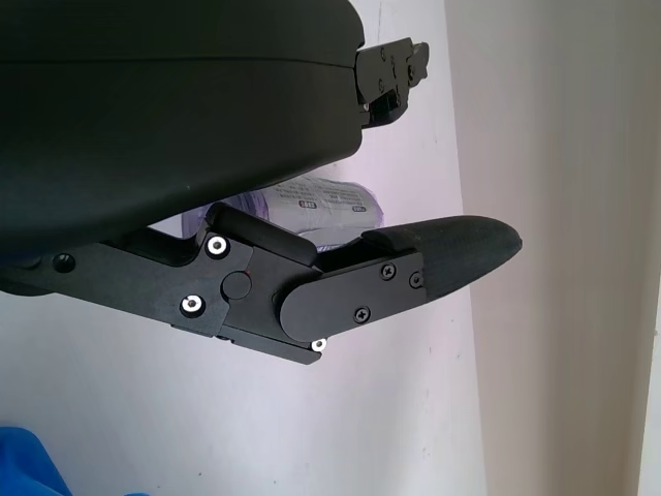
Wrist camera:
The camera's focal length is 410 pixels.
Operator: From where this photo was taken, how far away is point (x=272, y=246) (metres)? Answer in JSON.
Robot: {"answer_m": 0.080}
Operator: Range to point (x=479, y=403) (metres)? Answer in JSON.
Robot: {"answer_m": 0.576}
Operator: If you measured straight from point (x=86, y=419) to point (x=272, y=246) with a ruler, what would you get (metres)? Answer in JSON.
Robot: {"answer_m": 0.124}
